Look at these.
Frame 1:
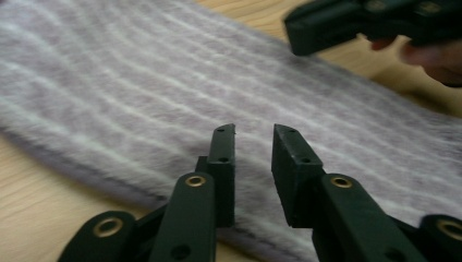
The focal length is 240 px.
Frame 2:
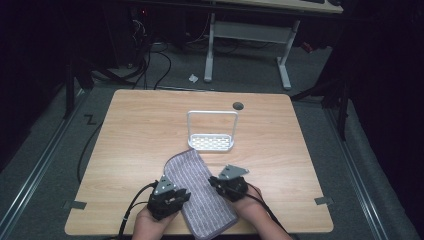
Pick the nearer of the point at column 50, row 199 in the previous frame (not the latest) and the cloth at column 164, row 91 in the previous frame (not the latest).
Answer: The point at column 50, row 199 in the previous frame (not the latest)
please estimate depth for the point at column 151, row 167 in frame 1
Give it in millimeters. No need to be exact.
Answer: About 111 mm
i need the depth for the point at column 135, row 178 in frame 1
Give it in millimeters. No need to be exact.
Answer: About 104 mm
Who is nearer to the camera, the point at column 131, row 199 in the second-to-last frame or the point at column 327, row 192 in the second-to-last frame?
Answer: The point at column 327, row 192 in the second-to-last frame
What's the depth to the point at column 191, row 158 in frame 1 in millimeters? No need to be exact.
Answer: About 118 mm
